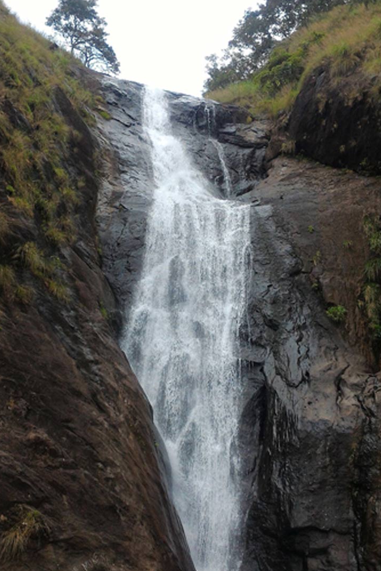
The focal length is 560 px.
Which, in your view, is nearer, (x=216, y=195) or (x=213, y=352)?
(x=213, y=352)

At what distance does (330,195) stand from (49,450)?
472 inches

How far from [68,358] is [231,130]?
17.0 metres

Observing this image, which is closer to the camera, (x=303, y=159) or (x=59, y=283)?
(x=59, y=283)

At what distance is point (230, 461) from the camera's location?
1251cm

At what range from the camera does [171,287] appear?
15629 mm

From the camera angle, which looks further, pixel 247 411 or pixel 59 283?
pixel 247 411

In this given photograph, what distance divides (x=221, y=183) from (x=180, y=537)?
573 inches

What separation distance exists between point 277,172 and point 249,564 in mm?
12909

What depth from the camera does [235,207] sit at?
17.7 metres

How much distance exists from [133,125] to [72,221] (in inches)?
434

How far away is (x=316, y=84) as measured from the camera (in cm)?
1956

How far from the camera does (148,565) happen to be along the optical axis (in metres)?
8.44

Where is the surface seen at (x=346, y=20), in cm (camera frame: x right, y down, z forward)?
(677, -1146, 2395)

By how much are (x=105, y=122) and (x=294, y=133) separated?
7626mm

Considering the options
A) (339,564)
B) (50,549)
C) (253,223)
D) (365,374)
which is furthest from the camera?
(253,223)

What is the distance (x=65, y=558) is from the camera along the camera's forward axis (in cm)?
771

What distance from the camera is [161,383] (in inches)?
537

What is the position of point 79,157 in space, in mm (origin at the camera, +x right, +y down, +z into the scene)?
(-3372, -3906, 16912)

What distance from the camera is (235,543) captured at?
38.2 ft

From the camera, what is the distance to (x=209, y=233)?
16.9 meters

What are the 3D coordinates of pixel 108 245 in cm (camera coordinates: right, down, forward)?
(-238, -117, 1618)

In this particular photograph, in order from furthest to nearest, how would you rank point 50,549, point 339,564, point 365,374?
point 365,374 → point 339,564 → point 50,549
